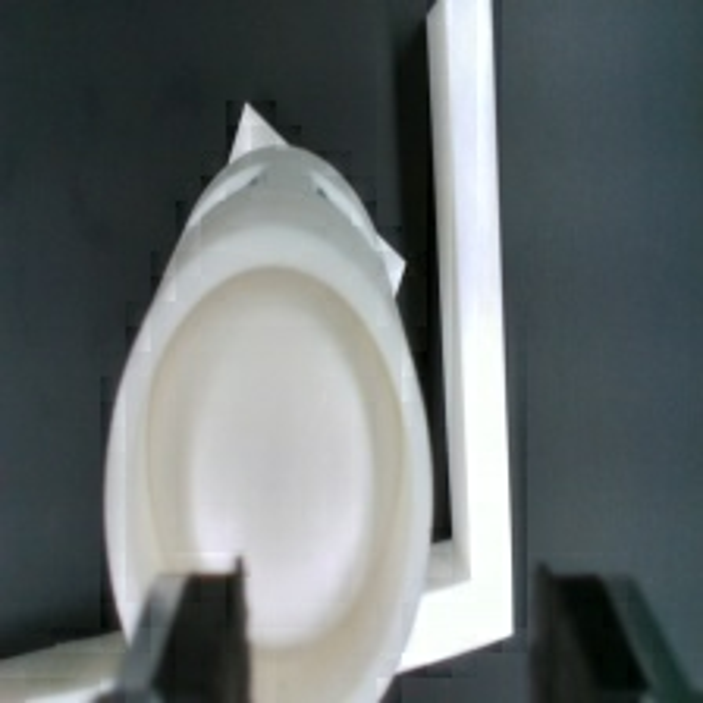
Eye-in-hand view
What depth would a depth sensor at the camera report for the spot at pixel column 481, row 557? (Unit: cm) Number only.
23.4
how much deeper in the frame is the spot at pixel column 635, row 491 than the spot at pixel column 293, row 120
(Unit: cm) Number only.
3.9
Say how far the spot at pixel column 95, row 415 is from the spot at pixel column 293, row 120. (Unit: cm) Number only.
12.2
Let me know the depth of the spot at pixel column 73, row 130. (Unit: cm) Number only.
22.4
